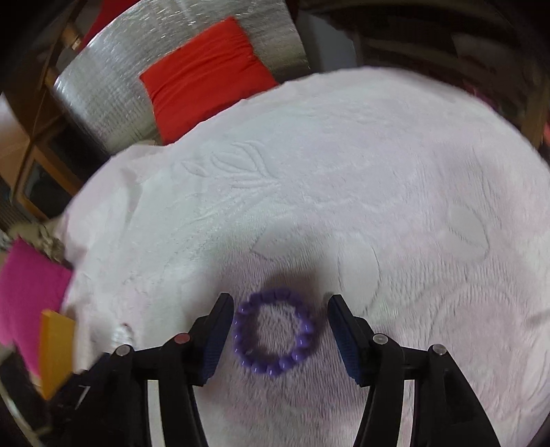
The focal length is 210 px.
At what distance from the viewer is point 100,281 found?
0.835 ft

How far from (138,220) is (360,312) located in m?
0.336

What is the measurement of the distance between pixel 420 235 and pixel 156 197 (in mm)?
355

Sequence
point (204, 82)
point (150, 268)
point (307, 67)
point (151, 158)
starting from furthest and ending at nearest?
point (307, 67)
point (204, 82)
point (151, 158)
point (150, 268)

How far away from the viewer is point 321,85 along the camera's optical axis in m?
0.323

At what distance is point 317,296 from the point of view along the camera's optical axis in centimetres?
13.2

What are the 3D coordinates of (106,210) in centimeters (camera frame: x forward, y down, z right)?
(38.5, -7.6, -42.0)

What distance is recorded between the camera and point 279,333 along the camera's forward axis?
0.129 meters

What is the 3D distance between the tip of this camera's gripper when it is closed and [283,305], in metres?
0.010

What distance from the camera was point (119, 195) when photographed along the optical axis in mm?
366

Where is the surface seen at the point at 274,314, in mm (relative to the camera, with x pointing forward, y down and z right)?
(136, 48, -2)

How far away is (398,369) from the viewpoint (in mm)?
56

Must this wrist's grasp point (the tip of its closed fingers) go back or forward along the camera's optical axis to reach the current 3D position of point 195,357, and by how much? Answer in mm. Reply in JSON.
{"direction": "back", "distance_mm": 59}

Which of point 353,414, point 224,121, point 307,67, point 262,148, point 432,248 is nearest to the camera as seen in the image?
point 353,414

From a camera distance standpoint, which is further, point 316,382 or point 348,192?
point 348,192

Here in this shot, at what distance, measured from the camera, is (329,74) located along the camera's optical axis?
0.355 m

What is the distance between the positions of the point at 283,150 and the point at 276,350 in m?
0.204

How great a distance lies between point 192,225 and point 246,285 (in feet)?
0.344

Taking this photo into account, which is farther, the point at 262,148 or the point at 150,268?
the point at 262,148

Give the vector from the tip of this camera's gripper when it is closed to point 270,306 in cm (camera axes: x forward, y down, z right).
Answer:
(1.0, 0.8, -0.7)

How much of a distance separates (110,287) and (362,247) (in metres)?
0.320

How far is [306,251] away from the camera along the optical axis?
0.151 metres

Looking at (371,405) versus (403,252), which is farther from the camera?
(403,252)

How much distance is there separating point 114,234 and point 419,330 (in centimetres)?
45.3

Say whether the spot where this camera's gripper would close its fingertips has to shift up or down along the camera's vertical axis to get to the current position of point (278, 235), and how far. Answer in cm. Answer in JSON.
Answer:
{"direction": "up", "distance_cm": 4.2}

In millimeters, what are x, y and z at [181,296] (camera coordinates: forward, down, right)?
(169, 48, -85)

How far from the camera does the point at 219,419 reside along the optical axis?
107 millimetres
